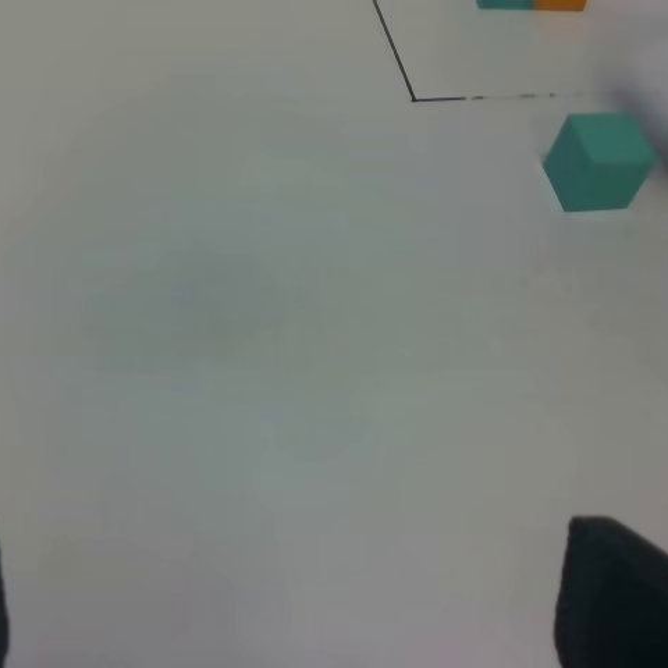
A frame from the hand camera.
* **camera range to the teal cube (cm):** 46.8
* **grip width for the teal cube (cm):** 6.3
